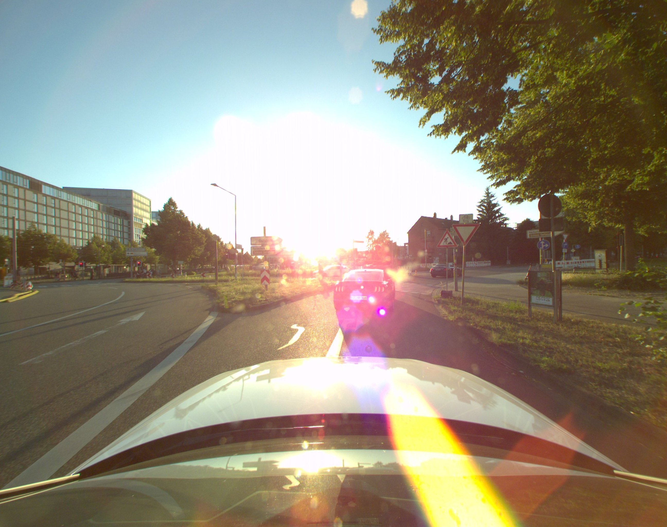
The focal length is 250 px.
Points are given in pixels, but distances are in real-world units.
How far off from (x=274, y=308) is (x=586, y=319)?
9263mm

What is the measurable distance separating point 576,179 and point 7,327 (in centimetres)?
1481

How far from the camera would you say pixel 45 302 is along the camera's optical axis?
39.4ft

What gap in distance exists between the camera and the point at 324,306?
956 cm

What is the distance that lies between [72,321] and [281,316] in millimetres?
6286

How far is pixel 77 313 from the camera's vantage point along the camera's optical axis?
909 cm

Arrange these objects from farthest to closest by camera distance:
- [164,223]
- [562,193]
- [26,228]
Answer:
[26,228] → [164,223] → [562,193]

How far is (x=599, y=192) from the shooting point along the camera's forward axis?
36.4ft

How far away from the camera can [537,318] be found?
6.46 meters

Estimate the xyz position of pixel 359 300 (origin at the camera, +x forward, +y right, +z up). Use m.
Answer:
(7.26, 0.62, -1.11)

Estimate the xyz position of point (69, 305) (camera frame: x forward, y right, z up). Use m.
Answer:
(11.06, -11.91, -1.91)

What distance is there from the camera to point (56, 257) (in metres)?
51.6

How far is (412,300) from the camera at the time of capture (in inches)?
432

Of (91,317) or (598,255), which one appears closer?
(91,317)

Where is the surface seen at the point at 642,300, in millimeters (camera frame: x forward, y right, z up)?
(3810, 4652, -574)

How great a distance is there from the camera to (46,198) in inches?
3032

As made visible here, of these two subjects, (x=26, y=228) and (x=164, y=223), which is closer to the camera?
(x=164, y=223)

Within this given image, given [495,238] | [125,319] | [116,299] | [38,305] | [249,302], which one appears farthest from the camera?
[495,238]

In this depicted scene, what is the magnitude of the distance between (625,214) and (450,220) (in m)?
62.5

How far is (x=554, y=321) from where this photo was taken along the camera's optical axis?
6145 mm

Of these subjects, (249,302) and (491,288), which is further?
(491,288)

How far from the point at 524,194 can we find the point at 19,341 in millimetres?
12100

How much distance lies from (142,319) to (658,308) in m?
11.4
